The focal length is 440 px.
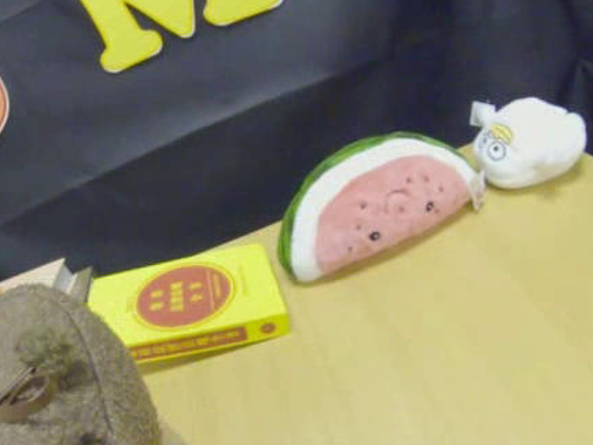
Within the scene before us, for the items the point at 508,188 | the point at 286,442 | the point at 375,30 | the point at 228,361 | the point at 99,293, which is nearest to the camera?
the point at 286,442

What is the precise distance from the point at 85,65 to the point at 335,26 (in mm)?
473

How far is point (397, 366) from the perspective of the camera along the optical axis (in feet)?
1.477

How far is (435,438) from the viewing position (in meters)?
0.352

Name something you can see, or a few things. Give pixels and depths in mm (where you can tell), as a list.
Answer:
- small white plush toy (529, 142)
- pale wooden worktop (494, 397): 371 mm
- watermelon-slice plush (379, 205): 582 mm
- yellow book (195, 304): 551 mm
- fuzzy brown-grey shoe (41, 393)

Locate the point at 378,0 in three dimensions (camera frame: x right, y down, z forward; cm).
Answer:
(20.4, -49.8, 77.1)

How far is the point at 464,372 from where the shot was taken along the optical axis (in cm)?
41.2

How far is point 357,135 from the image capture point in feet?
2.892

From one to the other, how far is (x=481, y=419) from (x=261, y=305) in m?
0.309

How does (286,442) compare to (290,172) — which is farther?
(290,172)

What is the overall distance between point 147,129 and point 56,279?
349mm

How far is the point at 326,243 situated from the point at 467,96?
1.998 ft

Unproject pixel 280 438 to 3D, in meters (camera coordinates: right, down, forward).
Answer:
(-0.001, 0.247, 0.401)

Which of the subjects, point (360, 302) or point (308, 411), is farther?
point (360, 302)

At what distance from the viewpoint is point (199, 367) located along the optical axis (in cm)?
53.0

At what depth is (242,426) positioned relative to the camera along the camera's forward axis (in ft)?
1.399

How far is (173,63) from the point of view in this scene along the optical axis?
2.372 feet

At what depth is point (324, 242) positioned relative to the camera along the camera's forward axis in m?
0.586
